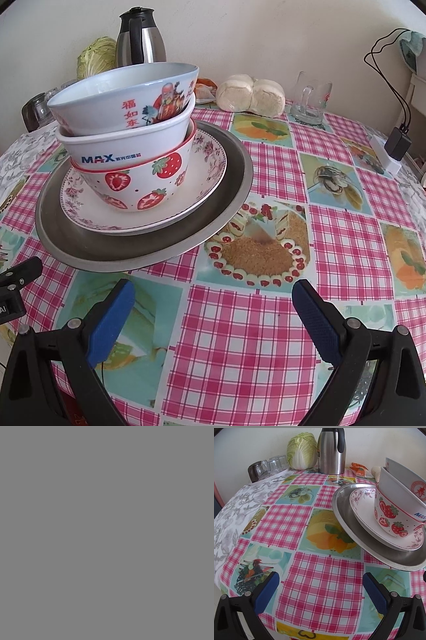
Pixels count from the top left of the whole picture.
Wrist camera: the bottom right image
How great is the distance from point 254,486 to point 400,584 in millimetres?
654

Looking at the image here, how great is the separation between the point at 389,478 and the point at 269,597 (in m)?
0.194

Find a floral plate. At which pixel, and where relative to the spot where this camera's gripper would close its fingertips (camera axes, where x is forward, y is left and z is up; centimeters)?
(361, 500), offset (7.9, -9.3, 12.5)

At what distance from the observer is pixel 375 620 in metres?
0.094

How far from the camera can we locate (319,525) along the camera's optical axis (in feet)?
0.692

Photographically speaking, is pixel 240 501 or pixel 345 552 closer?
pixel 345 552

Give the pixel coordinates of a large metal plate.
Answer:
(400,558)

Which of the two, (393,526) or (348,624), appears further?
(393,526)

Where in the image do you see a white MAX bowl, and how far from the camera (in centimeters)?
[398, 493], 8.9 centimeters

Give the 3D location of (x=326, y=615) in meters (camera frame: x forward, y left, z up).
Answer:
(0.107, -0.009, -0.115)

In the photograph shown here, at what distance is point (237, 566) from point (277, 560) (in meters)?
0.105

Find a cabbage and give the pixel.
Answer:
(302, 447)

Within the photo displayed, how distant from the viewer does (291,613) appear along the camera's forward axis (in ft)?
0.357

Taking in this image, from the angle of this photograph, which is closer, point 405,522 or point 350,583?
point 405,522

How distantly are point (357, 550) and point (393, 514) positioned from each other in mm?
93

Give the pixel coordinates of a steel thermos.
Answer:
[331,451]

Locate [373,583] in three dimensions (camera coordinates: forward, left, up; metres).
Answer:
(0.076, -0.050, -0.045)

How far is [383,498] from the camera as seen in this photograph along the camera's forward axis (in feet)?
0.377

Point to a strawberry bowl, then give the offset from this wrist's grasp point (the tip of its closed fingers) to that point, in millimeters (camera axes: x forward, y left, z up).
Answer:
(390, 516), offset (-9, -102, 74)

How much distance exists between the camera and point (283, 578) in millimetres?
145

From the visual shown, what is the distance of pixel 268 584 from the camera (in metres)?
0.076

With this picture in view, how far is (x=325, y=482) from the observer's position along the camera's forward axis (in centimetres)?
32.9

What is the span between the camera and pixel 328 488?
30.6 cm
